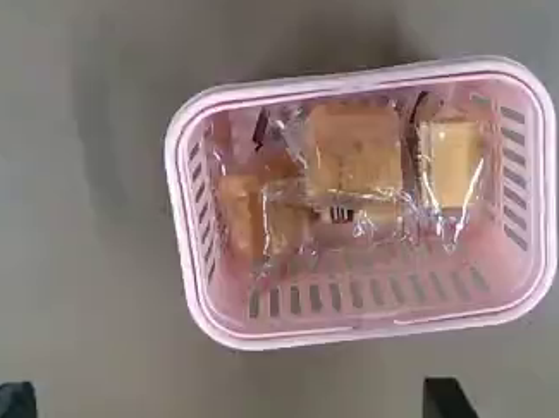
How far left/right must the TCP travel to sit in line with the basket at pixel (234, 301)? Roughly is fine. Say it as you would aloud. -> left: twenty-three millimetres
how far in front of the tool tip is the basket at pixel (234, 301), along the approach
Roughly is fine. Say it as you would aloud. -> three hundred seventy-two millimetres
